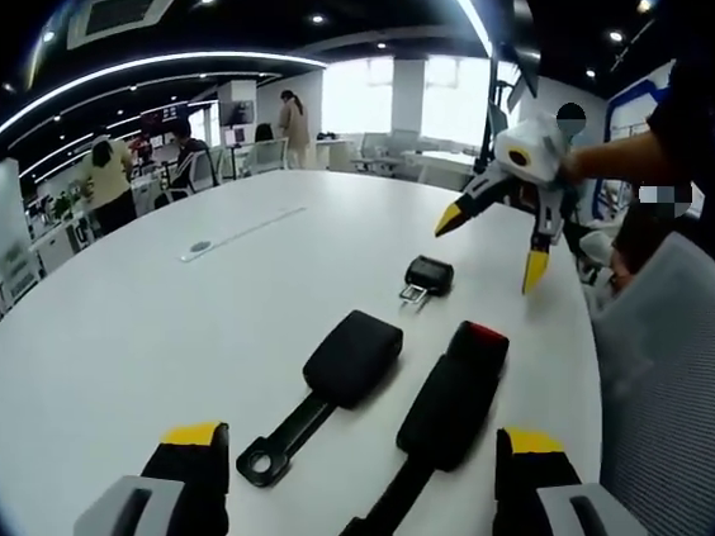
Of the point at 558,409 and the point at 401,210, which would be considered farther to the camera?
the point at 401,210

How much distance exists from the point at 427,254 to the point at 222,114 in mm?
5093

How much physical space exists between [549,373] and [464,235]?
1.034ft

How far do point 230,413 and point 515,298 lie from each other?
0.33 metres

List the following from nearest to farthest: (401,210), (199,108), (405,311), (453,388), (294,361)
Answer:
(453,388)
(294,361)
(405,311)
(401,210)
(199,108)

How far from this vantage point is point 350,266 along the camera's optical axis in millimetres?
354

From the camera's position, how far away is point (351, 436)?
0.514ft

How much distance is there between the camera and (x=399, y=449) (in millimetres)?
145

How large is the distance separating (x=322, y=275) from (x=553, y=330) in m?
0.29

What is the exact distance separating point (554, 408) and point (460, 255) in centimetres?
26.9

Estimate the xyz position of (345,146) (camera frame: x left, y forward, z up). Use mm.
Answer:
(155, 3268, 1597)

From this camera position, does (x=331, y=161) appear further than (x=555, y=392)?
Yes

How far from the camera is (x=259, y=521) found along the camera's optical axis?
0.10 m

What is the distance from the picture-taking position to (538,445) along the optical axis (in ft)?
0.22

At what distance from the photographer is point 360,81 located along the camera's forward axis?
12.904 ft

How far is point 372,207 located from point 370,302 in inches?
13.38

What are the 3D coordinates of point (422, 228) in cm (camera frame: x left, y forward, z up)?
(-11.9, 48.1, 7.3)

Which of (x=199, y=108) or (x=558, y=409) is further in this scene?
(x=199, y=108)

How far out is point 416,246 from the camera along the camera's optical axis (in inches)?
16.26

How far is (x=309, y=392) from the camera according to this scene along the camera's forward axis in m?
0.19

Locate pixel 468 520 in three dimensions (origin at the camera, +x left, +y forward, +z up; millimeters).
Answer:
(-69, 98, -149)

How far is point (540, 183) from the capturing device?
24.0 cm

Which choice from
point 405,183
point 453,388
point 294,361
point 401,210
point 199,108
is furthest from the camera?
point 199,108
